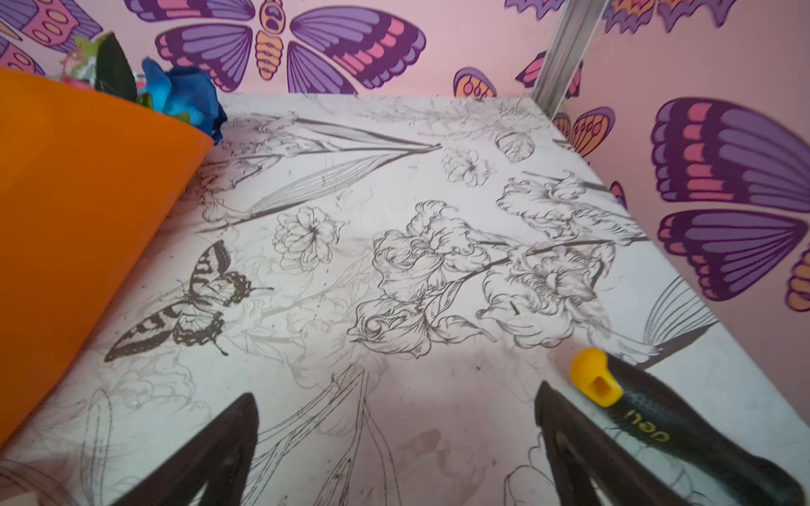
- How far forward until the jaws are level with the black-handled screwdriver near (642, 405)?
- Something like 2.8 centimeters.
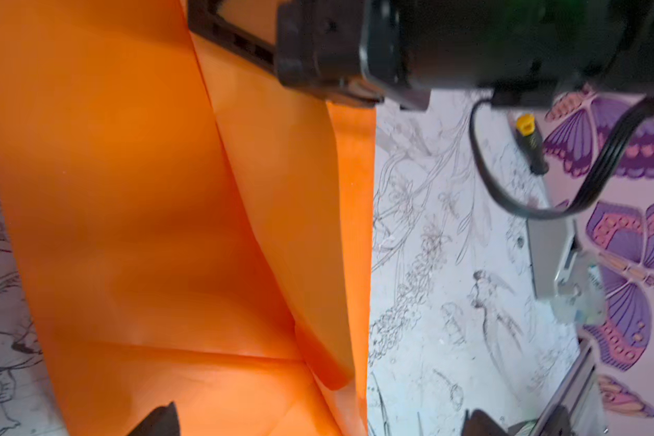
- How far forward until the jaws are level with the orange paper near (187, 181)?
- Something like 9.3 centimeters.
